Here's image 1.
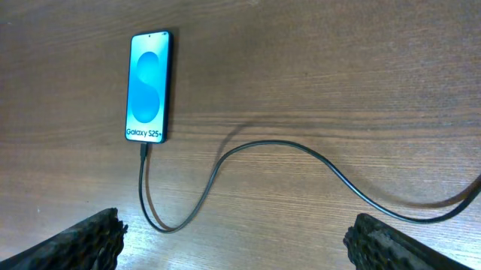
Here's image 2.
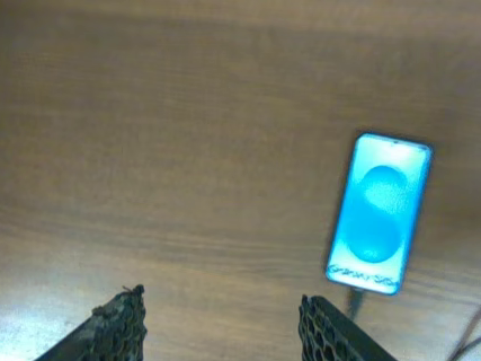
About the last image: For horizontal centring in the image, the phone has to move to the left.
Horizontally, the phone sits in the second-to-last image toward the left.
